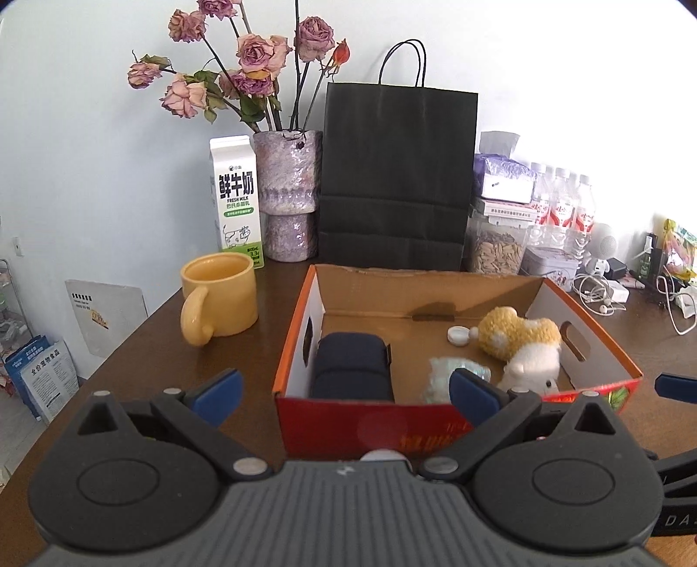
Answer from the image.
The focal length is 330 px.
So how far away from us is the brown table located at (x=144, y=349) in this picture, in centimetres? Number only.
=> 34.3
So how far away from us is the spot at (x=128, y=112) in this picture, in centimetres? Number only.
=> 58.8
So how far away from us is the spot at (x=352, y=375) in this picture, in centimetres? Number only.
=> 28.0
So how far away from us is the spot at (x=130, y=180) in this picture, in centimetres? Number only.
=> 66.8
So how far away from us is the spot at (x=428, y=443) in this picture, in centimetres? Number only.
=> 22.0
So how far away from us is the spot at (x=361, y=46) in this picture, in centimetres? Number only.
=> 49.6
